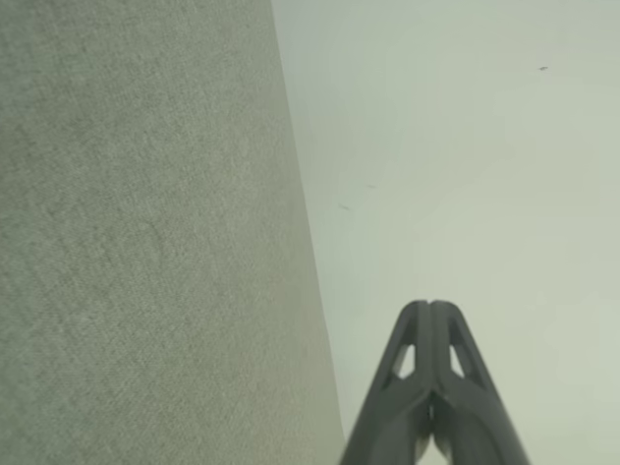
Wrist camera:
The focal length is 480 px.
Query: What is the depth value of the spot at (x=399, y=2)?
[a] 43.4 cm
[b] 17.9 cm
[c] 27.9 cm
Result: a
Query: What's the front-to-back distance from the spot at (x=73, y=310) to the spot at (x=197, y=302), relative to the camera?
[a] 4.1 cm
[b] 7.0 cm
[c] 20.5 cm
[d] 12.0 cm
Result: b
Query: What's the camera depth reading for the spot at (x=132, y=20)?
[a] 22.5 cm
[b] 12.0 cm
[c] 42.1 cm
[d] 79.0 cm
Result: a
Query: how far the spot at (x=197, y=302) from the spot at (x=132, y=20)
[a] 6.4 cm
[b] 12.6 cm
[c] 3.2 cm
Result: b
